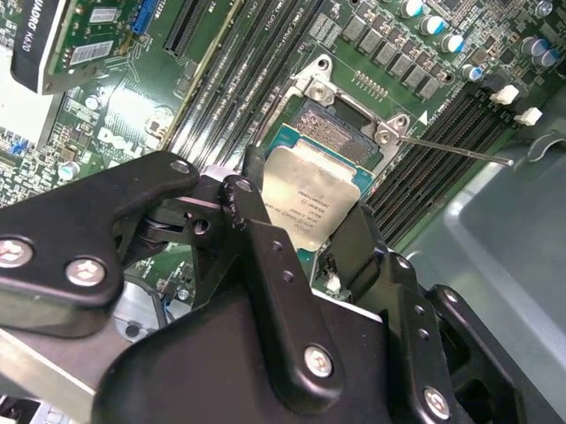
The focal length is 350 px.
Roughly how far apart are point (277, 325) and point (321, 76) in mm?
155

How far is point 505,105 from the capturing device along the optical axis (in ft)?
0.61

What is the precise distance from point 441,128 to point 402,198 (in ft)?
0.16

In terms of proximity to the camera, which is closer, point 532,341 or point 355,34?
point 532,341

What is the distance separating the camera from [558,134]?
18.7 centimetres

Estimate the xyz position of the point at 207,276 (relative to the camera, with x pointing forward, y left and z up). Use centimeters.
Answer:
(10.2, 2.2, -1.9)

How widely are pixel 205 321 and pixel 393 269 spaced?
6.9 centimetres

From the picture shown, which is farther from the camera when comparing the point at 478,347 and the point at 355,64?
the point at 355,64

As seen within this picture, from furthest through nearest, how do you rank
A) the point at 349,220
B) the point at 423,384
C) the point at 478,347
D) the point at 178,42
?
the point at 178,42 > the point at 349,220 > the point at 478,347 > the point at 423,384

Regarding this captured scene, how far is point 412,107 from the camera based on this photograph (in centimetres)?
20.0

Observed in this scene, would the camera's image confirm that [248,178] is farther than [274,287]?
Yes

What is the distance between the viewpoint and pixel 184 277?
253 millimetres

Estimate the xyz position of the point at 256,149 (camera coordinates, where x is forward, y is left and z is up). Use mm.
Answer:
(139, 10, 24)

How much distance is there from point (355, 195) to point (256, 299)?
0.09 m

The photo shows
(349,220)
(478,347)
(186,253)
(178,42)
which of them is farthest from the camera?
(186,253)

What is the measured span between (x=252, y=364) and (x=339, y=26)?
0.562ft

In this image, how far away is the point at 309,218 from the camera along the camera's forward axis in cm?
15.2

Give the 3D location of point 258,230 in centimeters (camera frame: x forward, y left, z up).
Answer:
(8.8, 0.6, -0.5)

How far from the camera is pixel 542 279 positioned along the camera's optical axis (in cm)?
16.1

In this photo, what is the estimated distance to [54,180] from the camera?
0.21 metres

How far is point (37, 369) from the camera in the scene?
0.05 metres

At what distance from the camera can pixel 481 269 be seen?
0.625ft
